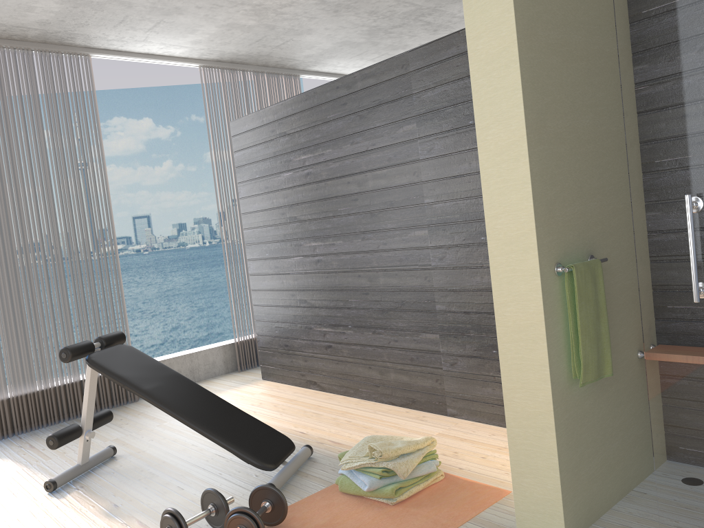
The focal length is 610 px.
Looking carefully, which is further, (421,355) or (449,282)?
(421,355)

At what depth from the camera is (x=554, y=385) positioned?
2089 millimetres

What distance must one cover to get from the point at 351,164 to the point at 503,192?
1956 mm

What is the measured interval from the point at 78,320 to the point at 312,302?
1.78 m

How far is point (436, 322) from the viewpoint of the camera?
3589 millimetres

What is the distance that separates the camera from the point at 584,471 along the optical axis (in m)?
2.20

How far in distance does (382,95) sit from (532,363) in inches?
83.2

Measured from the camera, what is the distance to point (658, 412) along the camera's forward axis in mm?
1843

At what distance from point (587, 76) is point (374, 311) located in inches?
82.2

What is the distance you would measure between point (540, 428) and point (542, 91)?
45.9 inches

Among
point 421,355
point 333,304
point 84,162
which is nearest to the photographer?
point 421,355

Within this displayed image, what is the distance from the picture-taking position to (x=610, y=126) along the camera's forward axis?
95.7 inches

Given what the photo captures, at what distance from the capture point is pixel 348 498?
8.77 ft

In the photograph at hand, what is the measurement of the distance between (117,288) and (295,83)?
2.65 metres

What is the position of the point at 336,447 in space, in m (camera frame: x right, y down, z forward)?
(-0.08, 1.00, 3.33)

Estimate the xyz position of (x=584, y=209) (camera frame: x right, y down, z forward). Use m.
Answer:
(0.87, -0.20, 2.27)

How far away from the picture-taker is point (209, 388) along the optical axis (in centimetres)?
500

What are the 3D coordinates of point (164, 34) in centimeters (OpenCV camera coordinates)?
(-140, -171, 455)

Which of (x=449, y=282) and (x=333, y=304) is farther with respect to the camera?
(x=333, y=304)

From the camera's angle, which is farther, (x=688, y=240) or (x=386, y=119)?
(x=386, y=119)

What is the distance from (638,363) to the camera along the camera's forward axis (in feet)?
8.30

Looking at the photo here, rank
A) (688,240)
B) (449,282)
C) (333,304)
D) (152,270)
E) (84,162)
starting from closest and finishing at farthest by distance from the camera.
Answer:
(688,240) < (449,282) < (333,304) < (84,162) < (152,270)

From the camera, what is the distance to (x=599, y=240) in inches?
92.1
